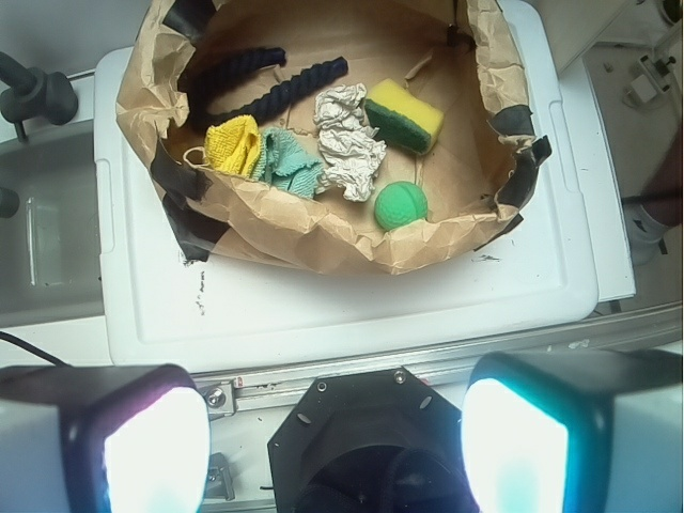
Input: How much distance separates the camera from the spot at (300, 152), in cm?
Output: 28.2 cm
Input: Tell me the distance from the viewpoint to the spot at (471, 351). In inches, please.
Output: 12.1 in
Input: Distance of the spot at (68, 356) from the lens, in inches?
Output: 12.7 in
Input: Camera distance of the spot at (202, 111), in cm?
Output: 30.5 cm
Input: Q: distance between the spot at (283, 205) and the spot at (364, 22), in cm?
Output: 21.6 cm
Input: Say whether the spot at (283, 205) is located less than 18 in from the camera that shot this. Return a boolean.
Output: true
